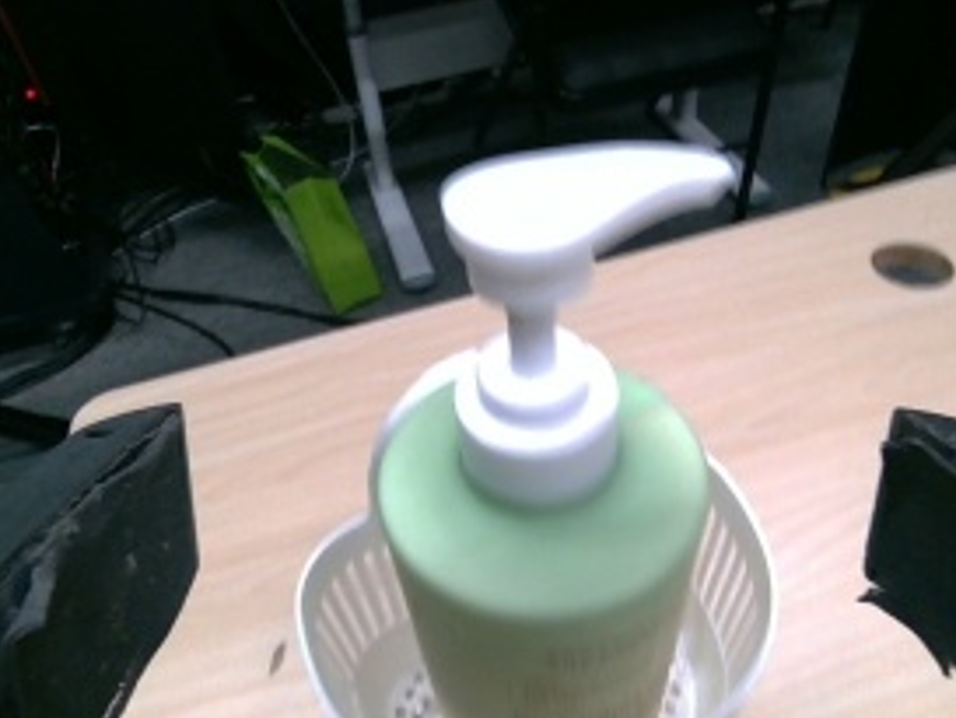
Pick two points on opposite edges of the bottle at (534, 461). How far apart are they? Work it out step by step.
True size ~ 7.9 cm
Opposite edges: (377, 451), (706, 472)
Size in the image = sqrt((706 - 377)**2 + (472 - 451)**2) = 330 px
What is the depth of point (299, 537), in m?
0.399
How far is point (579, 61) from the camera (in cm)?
122.7
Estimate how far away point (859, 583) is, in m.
0.347
